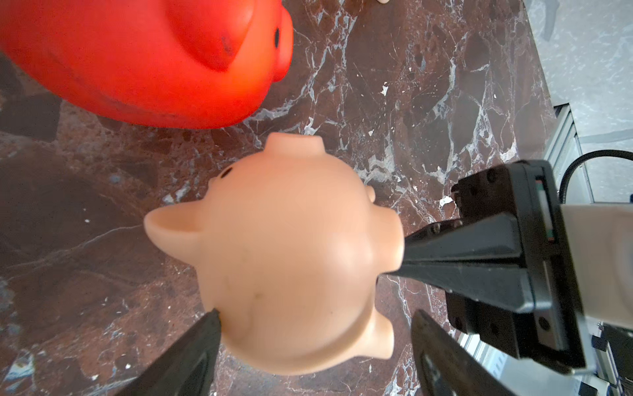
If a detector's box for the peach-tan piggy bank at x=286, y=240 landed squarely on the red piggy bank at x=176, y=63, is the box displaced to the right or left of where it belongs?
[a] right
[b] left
[b]
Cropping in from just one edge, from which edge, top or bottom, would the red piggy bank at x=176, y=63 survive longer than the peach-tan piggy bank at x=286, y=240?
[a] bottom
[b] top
[a]
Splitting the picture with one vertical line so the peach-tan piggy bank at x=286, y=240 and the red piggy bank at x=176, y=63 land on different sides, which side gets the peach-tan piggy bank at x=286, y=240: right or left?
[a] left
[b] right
[b]
